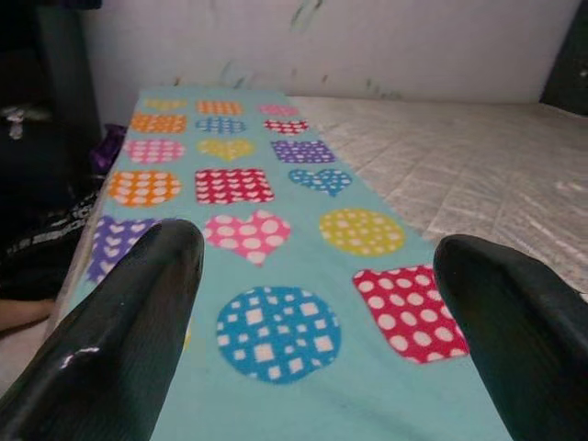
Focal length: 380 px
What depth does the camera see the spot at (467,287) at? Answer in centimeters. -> roughly 8.7 centimeters
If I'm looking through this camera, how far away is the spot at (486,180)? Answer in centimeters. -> roughly 81.7 centimeters
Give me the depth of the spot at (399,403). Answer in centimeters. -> roughly 32.6 centimeters
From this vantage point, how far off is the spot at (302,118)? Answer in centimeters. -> roughly 108.0 centimeters
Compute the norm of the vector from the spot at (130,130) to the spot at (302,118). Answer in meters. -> roughly 0.471 meters
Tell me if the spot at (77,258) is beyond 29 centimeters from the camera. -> yes
